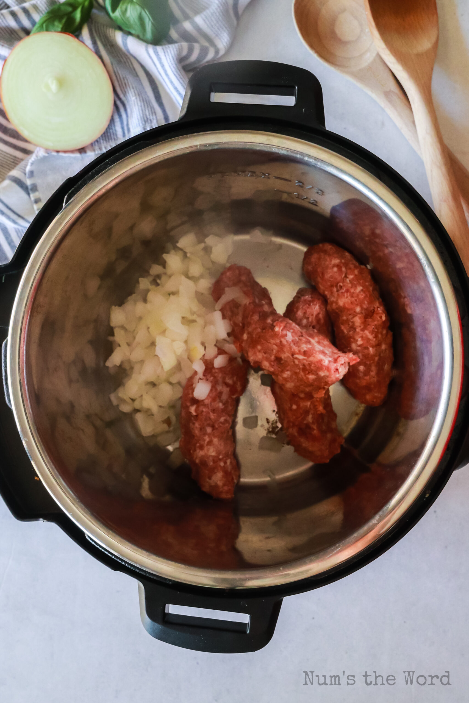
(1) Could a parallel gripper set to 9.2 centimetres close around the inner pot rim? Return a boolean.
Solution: false
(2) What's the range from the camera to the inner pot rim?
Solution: 27.8 centimetres
